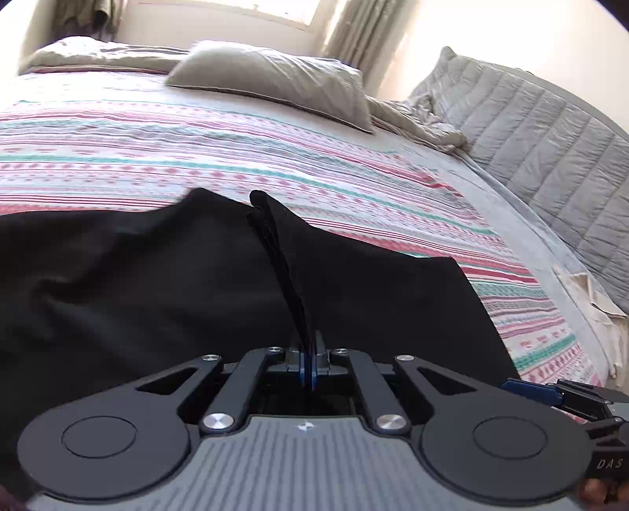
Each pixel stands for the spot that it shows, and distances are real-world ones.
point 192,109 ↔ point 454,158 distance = 1.13m
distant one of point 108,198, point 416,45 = point 416,45
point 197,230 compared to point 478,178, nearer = point 197,230
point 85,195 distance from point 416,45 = 2.35m
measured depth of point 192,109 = 0.54m
